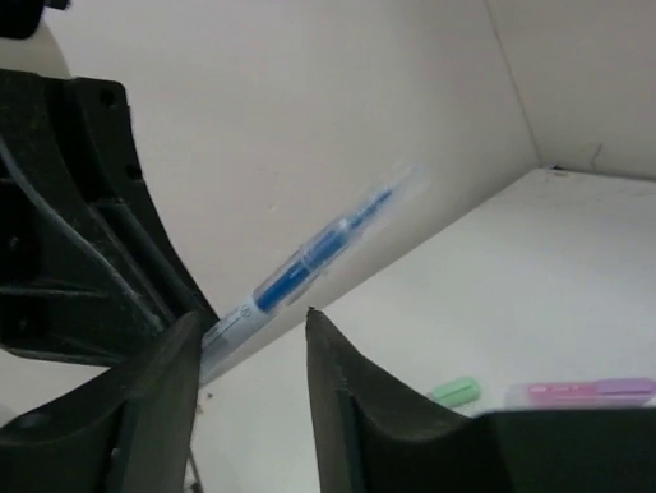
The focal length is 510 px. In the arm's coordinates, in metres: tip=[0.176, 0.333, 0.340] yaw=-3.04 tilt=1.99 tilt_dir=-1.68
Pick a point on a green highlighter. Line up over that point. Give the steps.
Green highlighter: pixel (463, 391)
Going straight down, the gripper lands at: (254, 322)
Offset right in the picture ~ 0.069 m
Offset up in the picture ~ 0.278 m, ignoring height (the point only appears below the landing spot because of the viewpoint)
Picture right, in the arm's axes = (cos(yaw), sin(yaw)) = (cos(-3.04), sin(-3.04)) = (-0.995, -0.101)
Picture up, in the arm's axes = (-sin(yaw), cos(yaw)) = (0.101, -0.995)
Move = offset right * picture right + offset up * picture up = 0.069 * (-0.995, -0.101) + 0.278 * (0.101, -0.995) = (-0.041, -0.284) m
New position = tip + move = (0.176, 0.333) + (-0.041, -0.284) = (0.135, 0.049) m
Distance to move = sqrt((-0.041)**2 + (-0.284)**2) = 0.287 m
Lined up before the move (within 0.02 m)? 0.287 >= 0.02, so no
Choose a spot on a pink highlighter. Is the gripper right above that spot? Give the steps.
Pink highlighter: pixel (617, 391)
Going straight down, the gripper lands at: (254, 322)
Offset right in the picture ~ 0.182 m
Offset up in the picture ~ 0.218 m, ignoring height (the point only appears below the landing spot because of the viewpoint)
Picture right, in the arm's axes = (cos(yaw), sin(yaw)) = (cos(-3.04), sin(-3.04)) = (-0.995, -0.101)
Picture up, in the arm's axes = (-sin(yaw), cos(yaw)) = (0.101, -0.995)
Move = offset right * picture right + offset up * picture up = 0.182 * (-0.995, -0.101) + 0.218 * (0.101, -0.995) = (-0.159, -0.235) m
New position = tip + move = (0.176, 0.333) + (-0.159, -0.235) = (0.017, 0.098) m
Distance to move = sqrt((-0.159)**2 + (-0.235)**2) = 0.284 m
Lined up (within 0.02 m)? 0.284 >= 0.02, so no
